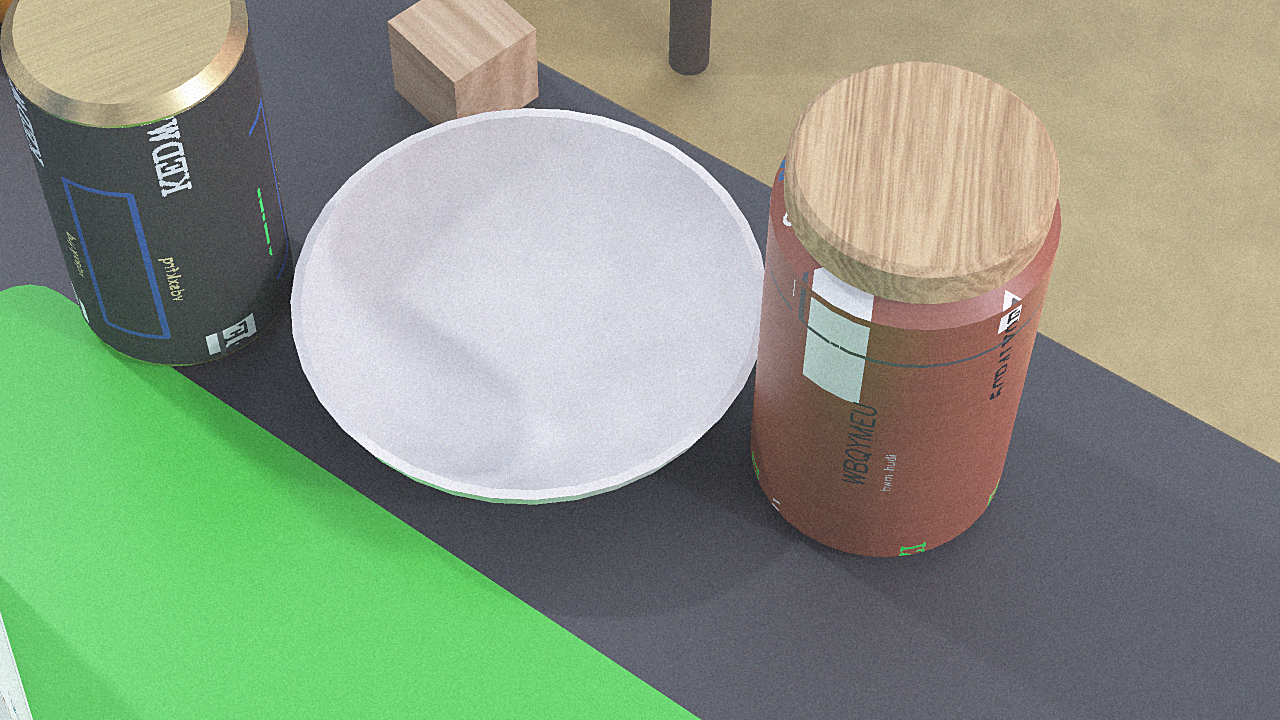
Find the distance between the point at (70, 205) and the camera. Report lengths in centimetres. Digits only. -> 70
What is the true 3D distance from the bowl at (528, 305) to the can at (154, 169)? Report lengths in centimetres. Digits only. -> 14
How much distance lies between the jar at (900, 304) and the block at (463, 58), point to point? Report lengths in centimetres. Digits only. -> 22
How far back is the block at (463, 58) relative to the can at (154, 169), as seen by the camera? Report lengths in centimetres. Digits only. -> 11
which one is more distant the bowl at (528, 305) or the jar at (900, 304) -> bowl
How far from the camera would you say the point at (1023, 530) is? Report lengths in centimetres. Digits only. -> 73
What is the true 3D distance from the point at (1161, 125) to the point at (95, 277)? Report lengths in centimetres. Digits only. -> 112
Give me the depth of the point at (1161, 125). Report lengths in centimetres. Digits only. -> 171
